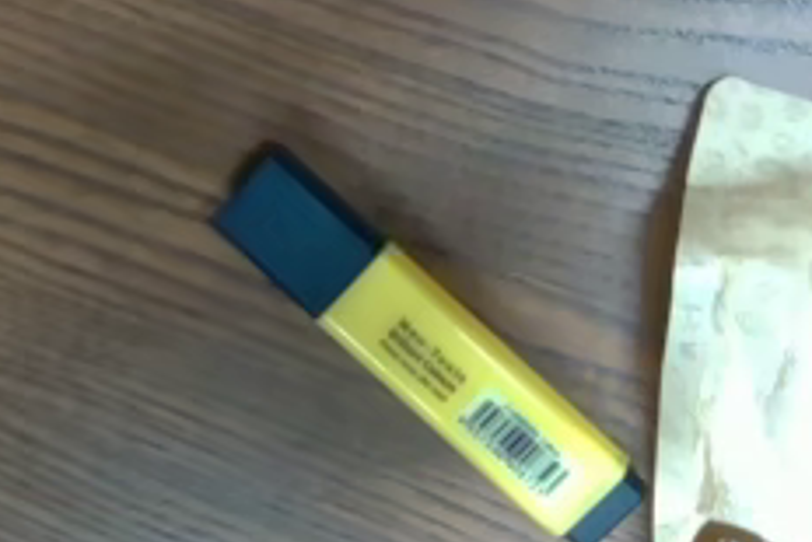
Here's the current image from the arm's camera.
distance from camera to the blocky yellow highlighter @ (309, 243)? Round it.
10 in

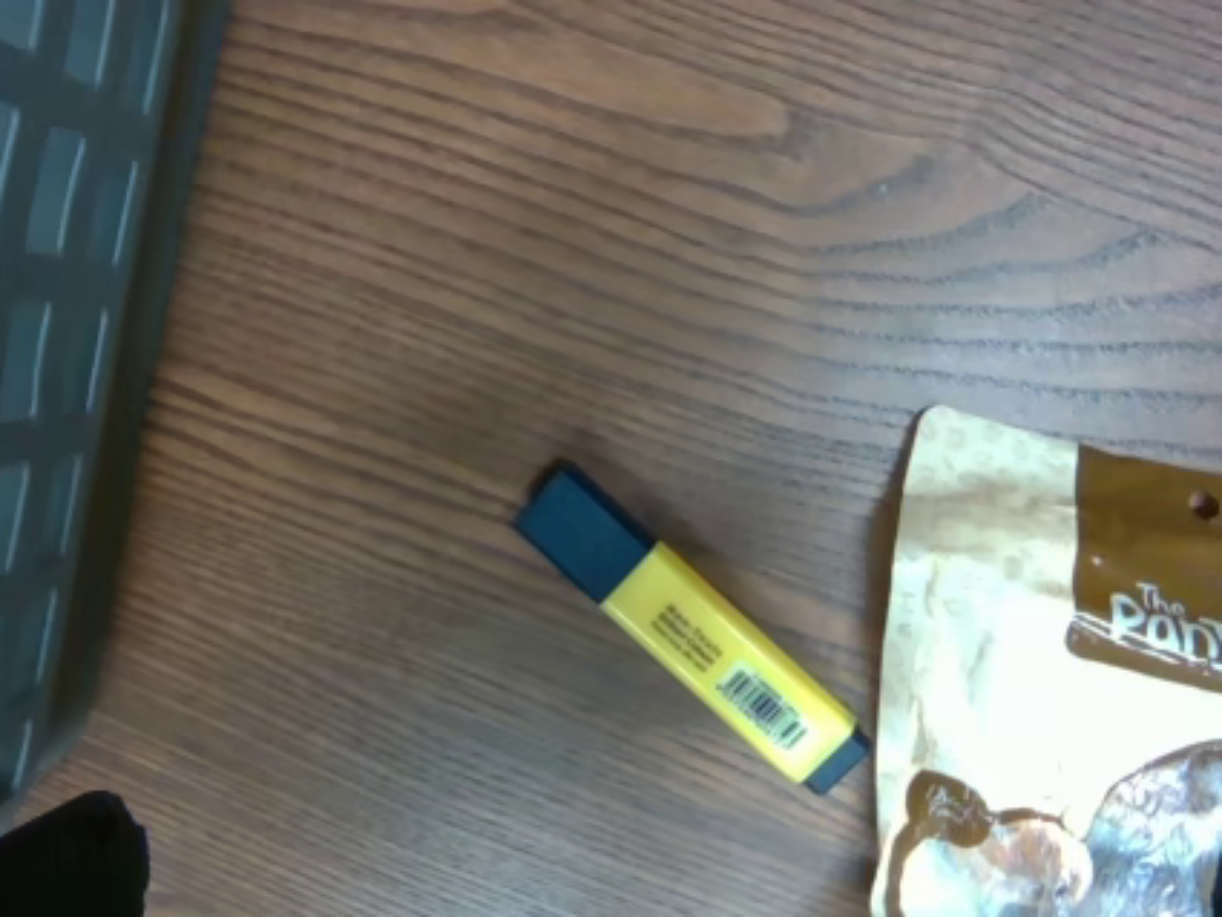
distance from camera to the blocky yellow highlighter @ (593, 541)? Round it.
10 in

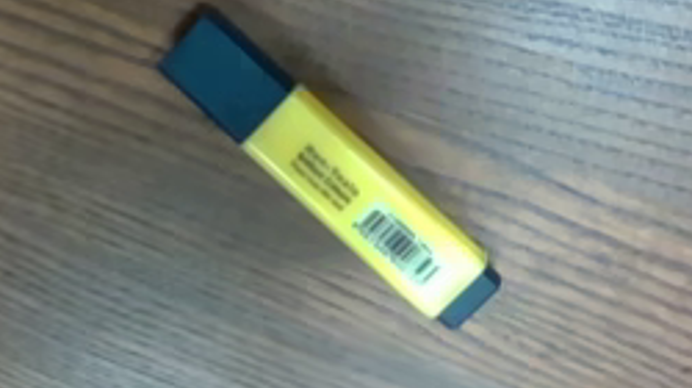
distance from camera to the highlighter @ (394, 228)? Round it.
10 in

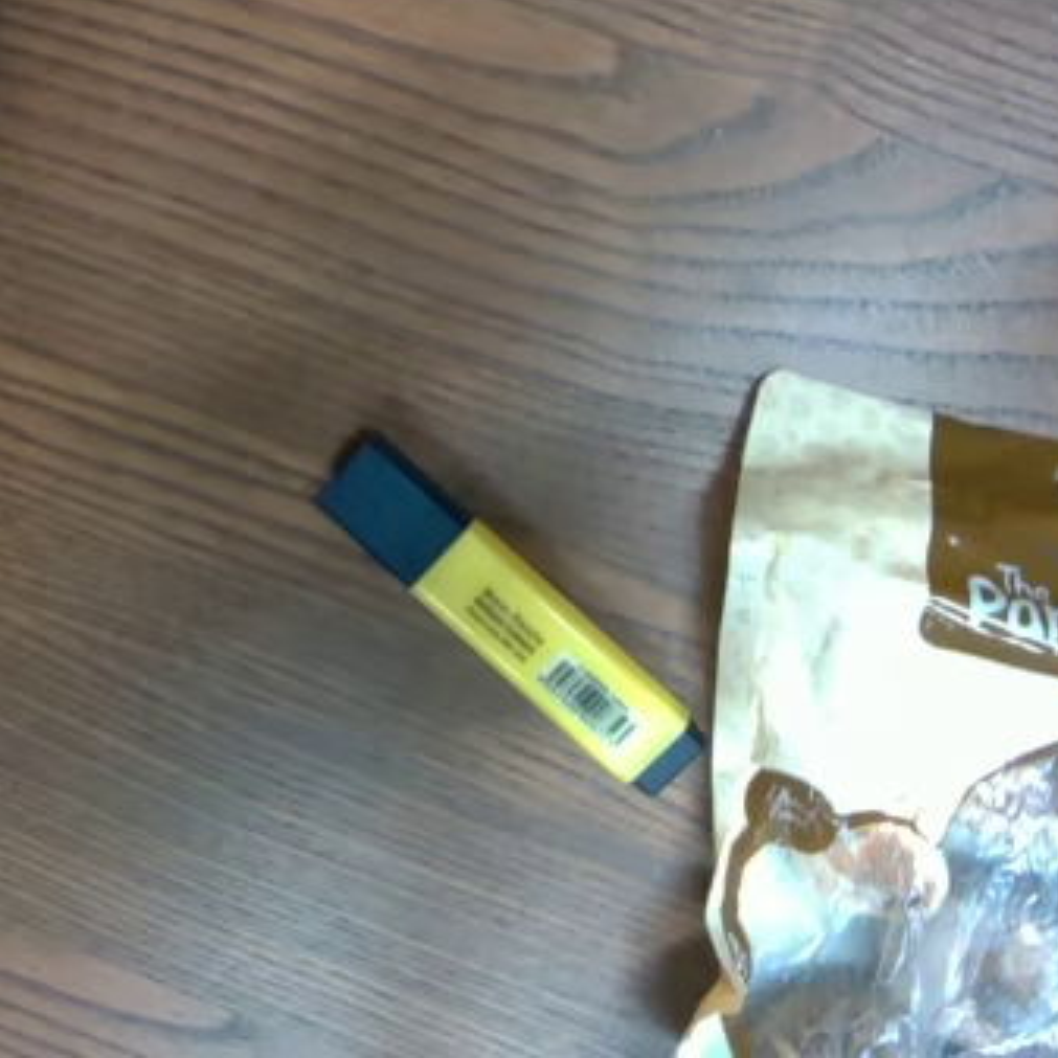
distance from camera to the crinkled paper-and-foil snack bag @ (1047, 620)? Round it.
9 in

